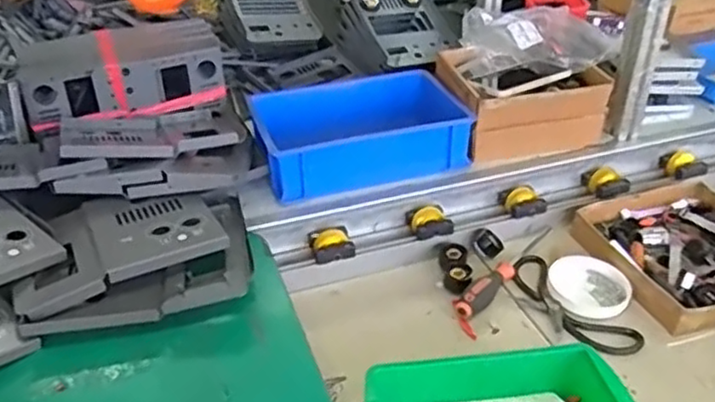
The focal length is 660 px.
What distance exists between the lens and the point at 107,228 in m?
0.77

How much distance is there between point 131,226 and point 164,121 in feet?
0.92

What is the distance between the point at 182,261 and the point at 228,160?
206 mm

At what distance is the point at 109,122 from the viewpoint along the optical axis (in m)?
0.96

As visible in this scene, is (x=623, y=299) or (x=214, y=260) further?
(x=623, y=299)

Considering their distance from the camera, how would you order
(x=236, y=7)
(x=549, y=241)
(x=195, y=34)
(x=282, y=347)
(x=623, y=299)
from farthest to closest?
1. (x=236, y=7)
2. (x=195, y=34)
3. (x=549, y=241)
4. (x=623, y=299)
5. (x=282, y=347)

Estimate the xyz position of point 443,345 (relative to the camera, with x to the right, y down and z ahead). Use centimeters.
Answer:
(10.4, 17.4, 79.3)

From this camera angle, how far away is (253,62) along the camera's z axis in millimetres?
1235

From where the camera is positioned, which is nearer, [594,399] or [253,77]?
[594,399]

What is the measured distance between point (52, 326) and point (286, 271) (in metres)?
0.30

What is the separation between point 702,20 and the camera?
1308 millimetres

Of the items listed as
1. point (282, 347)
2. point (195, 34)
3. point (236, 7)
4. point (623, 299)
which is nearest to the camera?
point (282, 347)

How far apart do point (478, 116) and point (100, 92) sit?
539 mm

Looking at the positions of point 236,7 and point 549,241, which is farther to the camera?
point 236,7

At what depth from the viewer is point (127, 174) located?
0.82 m

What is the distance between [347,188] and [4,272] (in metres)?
0.44

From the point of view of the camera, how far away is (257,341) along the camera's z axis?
672mm

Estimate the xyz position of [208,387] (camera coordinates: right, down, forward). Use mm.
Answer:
(-145, 181, 637)

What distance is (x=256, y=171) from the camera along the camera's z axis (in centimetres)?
90.7

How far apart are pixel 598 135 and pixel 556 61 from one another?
133 millimetres

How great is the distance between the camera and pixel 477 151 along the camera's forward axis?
0.96 meters

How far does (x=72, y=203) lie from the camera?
0.82m

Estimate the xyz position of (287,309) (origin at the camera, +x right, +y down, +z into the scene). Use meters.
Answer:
(-0.075, 0.116, 0.705)
